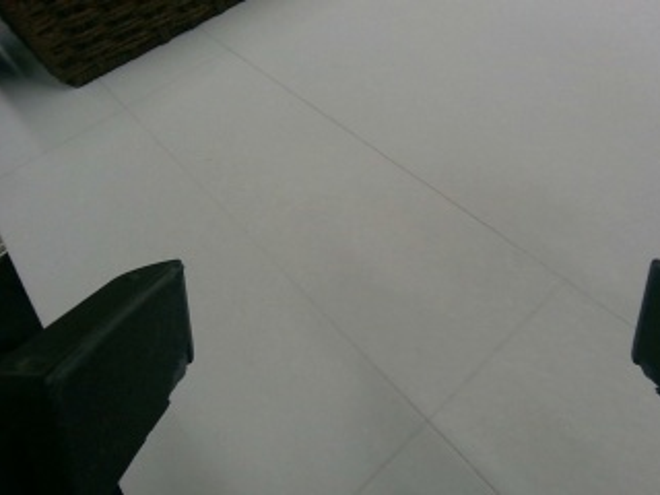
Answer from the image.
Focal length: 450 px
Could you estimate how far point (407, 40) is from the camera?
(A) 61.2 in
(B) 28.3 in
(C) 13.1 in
(C)
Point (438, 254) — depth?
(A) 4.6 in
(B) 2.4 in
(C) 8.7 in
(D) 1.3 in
(C)
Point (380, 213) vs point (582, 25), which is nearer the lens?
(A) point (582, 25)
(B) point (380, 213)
(B)
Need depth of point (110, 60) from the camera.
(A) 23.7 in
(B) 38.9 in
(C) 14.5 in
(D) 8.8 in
(C)
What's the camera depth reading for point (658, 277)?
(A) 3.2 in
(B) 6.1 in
(A)
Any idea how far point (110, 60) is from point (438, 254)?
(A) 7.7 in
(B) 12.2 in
(B)
